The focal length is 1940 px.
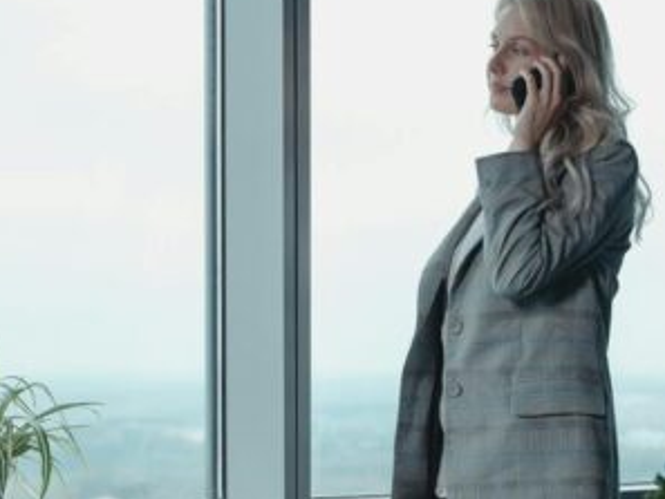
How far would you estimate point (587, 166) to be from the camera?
3.11m

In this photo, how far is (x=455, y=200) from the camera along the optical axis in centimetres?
442

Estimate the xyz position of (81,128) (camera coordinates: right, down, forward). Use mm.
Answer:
(-522, -252, 4077)

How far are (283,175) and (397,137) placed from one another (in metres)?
0.38

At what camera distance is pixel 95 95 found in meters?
4.09

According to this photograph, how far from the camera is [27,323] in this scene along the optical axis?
400 centimetres

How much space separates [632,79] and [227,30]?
1093 mm

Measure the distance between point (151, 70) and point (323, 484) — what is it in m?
0.97

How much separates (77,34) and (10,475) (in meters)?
0.94

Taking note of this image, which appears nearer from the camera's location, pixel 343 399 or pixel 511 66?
pixel 511 66

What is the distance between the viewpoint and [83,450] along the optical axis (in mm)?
4004

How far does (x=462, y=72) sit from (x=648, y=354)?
85 centimetres

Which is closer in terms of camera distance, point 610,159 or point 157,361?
point 610,159

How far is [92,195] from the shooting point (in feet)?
13.4

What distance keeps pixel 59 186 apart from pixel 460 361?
1183 millimetres

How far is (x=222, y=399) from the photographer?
419 centimetres

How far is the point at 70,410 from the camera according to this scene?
4.01 meters

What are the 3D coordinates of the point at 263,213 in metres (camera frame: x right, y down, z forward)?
(-0.15, -0.08, 4.14)

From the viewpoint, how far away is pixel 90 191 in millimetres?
4084

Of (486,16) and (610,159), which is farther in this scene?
(486,16)

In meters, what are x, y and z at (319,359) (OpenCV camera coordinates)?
(-0.03, 0.24, 4.25)
